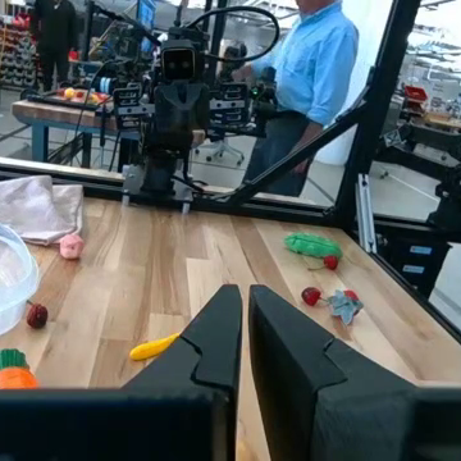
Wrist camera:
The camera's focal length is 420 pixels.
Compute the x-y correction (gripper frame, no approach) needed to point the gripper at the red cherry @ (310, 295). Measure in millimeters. 108 mm right / 190 mm down
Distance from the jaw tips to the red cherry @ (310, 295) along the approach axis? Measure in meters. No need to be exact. 0.36 m
